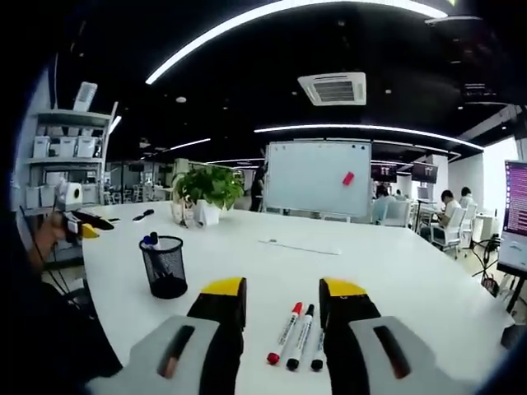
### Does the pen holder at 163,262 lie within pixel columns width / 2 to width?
no

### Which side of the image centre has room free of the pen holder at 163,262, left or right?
right

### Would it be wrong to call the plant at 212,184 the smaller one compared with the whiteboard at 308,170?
no

